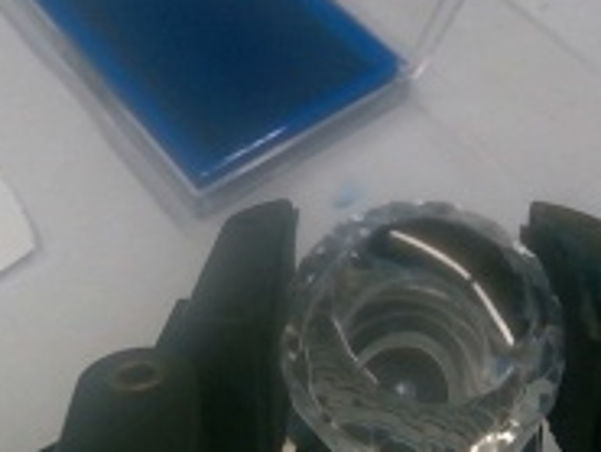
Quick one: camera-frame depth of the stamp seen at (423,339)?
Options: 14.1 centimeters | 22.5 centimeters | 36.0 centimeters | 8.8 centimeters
8.8 centimeters
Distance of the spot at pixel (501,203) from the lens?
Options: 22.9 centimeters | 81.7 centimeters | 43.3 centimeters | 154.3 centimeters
22.9 centimeters
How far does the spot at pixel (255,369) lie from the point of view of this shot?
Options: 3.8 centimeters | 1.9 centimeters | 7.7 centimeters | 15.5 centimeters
7.7 centimeters
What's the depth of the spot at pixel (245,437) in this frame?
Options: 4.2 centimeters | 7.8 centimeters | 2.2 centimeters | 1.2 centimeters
7.8 centimeters
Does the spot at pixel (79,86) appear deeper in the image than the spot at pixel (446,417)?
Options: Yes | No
Yes
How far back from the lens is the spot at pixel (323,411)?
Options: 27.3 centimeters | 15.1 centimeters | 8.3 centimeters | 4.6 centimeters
8.3 centimeters
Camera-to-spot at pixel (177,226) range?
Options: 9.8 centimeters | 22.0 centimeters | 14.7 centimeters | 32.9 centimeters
22.0 centimeters
